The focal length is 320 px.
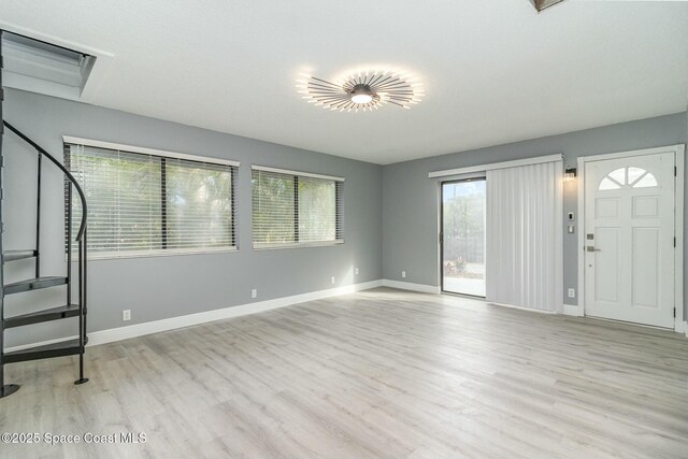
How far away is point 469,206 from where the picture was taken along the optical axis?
5887 mm

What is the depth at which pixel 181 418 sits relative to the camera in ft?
7.13

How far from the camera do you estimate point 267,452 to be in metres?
1.85

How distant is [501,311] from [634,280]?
66.4 inches

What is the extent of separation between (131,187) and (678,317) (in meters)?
6.80

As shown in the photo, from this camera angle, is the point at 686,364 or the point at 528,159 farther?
the point at 528,159

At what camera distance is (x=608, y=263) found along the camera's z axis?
439 cm

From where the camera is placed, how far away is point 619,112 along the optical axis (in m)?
3.87

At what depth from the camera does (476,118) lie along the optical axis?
4.02m

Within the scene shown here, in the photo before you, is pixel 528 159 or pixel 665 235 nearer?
pixel 665 235

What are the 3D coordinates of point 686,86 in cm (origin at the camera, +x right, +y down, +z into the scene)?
(338, -141, 313)

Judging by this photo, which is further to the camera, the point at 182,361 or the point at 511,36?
the point at 182,361

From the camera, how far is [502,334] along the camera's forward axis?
3.83 meters

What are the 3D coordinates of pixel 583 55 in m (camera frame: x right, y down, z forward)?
(1.92, -1.40, 2.55)

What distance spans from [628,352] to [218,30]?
15.7 feet

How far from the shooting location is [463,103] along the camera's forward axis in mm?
3535

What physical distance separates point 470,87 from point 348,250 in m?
3.90

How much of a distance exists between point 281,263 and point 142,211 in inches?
83.5

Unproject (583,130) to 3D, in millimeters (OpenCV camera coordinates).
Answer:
(3450, -1426, 4582)

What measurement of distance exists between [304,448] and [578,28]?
3280mm

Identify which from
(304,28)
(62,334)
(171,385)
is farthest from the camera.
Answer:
(62,334)

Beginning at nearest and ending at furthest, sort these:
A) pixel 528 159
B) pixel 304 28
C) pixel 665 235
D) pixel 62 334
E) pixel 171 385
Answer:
1. pixel 304 28
2. pixel 171 385
3. pixel 62 334
4. pixel 665 235
5. pixel 528 159

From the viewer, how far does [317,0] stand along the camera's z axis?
1928 millimetres
